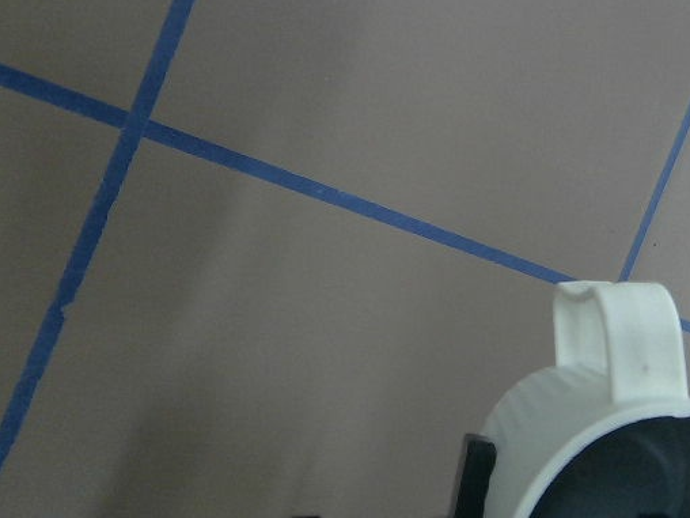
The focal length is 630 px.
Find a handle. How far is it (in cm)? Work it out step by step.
Pixel: (618, 331)
Edges: (617, 282), (623, 402)
Size in the image = sqrt((623 - 617)^2 + (402 - 282)^2) = 120 px
Real size ≈ 3.0 cm
Distance = focal length * real size / size in the image = 630 * 3.0 / 120 = 15.8 cm
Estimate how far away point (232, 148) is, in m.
0.356
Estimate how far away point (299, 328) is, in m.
0.396
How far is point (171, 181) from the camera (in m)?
0.342
